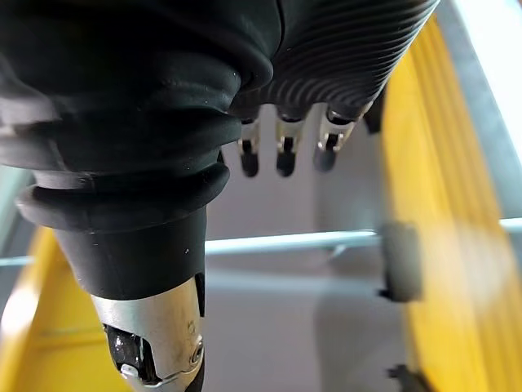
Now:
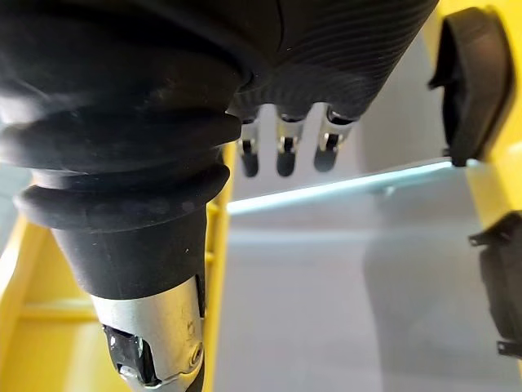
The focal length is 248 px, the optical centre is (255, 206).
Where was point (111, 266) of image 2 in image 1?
on the gripper
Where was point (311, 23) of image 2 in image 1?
on the gripper
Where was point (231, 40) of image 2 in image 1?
on the gripper
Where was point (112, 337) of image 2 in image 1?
on the gripper
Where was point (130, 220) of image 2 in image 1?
on the gripper
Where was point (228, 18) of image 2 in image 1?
on the gripper
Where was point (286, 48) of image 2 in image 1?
on the gripper
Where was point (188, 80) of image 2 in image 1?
on the gripper
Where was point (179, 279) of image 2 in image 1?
on the gripper
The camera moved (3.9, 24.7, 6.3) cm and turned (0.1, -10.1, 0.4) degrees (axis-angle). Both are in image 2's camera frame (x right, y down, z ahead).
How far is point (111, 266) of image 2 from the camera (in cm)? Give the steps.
In image 1: it moves with the camera, so can't triangulate
Depth ≈ 7.1 cm
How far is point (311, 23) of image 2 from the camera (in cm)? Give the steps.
In image 1: it moves with the camera, so can't triangulate
Depth ≈ 6.0 cm
